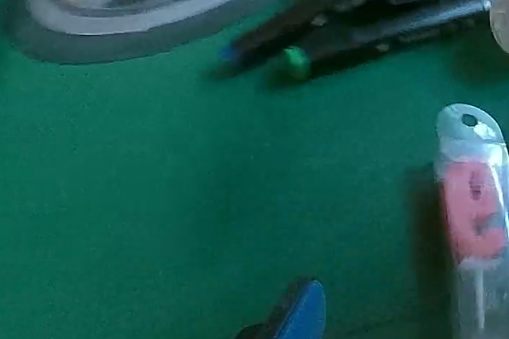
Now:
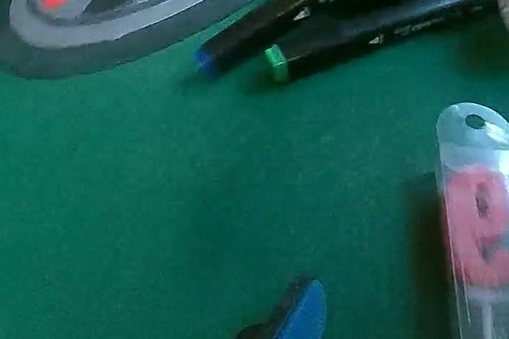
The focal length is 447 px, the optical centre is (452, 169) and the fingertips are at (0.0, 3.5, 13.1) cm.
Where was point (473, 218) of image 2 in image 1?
[467, 201]
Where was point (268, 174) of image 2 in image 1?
[281, 164]
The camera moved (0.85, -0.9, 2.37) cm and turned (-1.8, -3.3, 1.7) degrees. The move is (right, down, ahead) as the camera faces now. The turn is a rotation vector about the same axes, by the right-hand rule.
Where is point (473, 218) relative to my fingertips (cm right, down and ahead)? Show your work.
Match in image 1: (467, 201)
Lens distortion: small
Without the rotation = (467, 201) rotated by (1.8, 3.3, -1.7) degrees = (494, 186)
Parallax in y = 186 - 218 = -32 px
Pixels from centre = 186 - 169 = 17 px
Depth = (focal length · move down - pixels from centre · move ahead) / parallax = (447 · (-0.9) - 17 · 2.37) / (-32) = (-402.3 - 40.29) / (-32) = -442.59 / (-32) = 13.8 cm
Right of the camera = (x - centre x) · depth / focal length = (473 - 452) · 13.8 / 447 = 0.6 cm
Down from the camera = (y - centre y) · depth / focal length = (218 - 169) · 13.8 / 447 = 1.5 cm
Offset = (right, down, depth) - fingertips = (0.6, 1.5, 13.8) - (0.0, 3.5, 13.1) = (0.6, -2.0, 0.7) cm
Between the fingers? maybe
